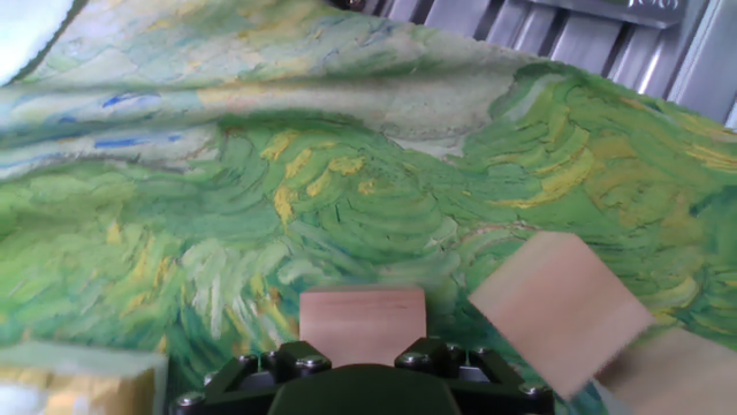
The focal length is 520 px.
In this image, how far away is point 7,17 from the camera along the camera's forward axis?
385 millimetres

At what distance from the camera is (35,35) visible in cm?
38.3

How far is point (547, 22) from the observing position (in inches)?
14.32
